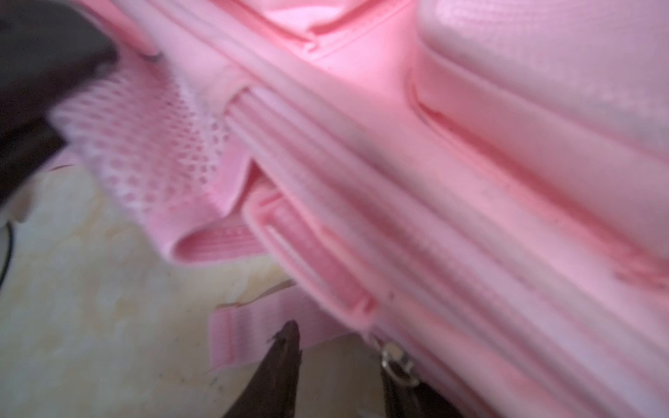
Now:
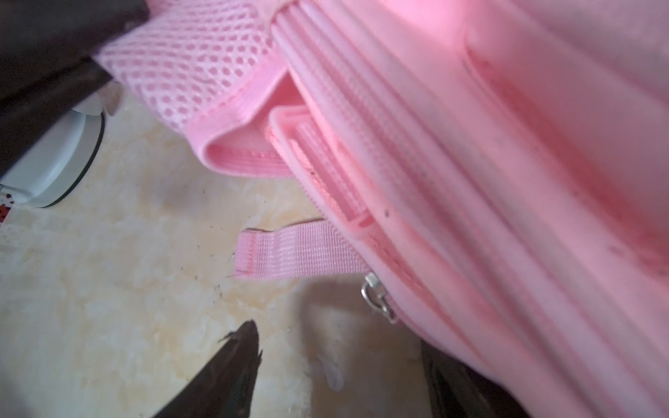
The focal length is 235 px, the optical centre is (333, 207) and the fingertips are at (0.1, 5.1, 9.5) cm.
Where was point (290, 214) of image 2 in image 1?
[273, 272]
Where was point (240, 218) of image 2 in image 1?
[224, 290]
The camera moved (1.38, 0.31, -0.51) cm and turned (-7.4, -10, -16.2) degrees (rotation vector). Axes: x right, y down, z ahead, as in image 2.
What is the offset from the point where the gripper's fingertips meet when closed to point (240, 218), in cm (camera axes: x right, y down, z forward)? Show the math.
Match in image 1: (224, 290)
Lens distortion: small
Without the rotation = (224, 290) rotated by (7.4, 10, 16.2) degrees = (260, 229)
Disparity in x = 260 - 240 = 20 px
Pixels from centre = 260 - 333 = -73 px
Depth = (focal length × move right - pixels from centre × move ahead) / disparity = (235 × 1.38 - (-73) × (-0.51)) / 20 = (324.3 - 37.23) / 20 = 287.07 / 20 = 14.4 cm
Right of the camera = (x - centre x) × depth / focal length = (240 - 333) × 14.4 / 235 = -5.7 cm
Down from the camera = (y - centre y) × depth / focal length = (218 - 207) × 14.4 / 235 = 0.7 cm
From the fingertips = (right, down, depth) - fingertips = (-5.7, 0.7, 14.4) - (0.1, 5.1, 9.5) = (-5.8, -4.4, 4.9) cm
Between the fingers? no
